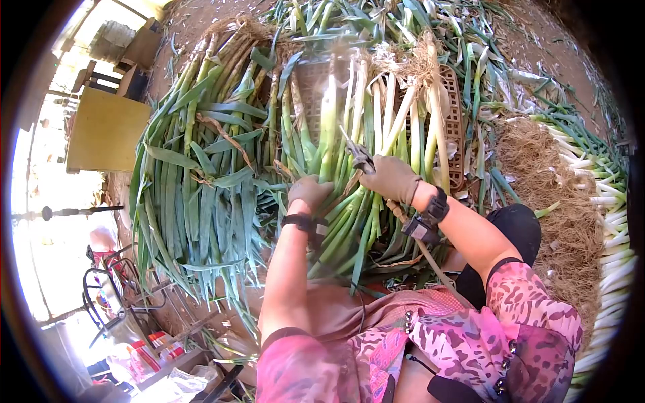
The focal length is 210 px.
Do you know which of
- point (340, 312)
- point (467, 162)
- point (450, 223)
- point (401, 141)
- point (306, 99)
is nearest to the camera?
point (450, 223)

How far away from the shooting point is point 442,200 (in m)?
0.300

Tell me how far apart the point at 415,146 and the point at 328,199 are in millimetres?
259

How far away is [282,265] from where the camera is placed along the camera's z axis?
33.3 cm

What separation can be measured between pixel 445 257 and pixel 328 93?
2.158ft

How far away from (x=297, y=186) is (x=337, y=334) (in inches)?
13.21

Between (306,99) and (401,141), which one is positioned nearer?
(401,141)

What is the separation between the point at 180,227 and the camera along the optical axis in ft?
1.603

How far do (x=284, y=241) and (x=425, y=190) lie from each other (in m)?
0.265

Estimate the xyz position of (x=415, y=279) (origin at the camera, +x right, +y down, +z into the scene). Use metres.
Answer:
(0.354, 0.304, 0.733)

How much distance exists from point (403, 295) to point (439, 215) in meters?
0.271

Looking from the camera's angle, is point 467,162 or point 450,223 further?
point 467,162

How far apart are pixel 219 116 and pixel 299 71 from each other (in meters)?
0.305

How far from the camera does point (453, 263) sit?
64.1 centimetres

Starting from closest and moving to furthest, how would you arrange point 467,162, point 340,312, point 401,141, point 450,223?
point 450,223, point 340,312, point 401,141, point 467,162

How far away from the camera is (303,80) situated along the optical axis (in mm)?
583

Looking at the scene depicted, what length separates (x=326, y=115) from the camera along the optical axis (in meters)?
0.516

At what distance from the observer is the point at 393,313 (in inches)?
16.01

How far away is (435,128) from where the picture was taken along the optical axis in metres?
0.411

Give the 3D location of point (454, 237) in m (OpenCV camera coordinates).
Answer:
(0.217, 0.058, 0.299)

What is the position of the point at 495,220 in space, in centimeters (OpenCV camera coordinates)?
(39.4, 4.0, 36.3)

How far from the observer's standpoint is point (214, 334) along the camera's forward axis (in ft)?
3.450

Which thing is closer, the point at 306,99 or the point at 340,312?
the point at 340,312
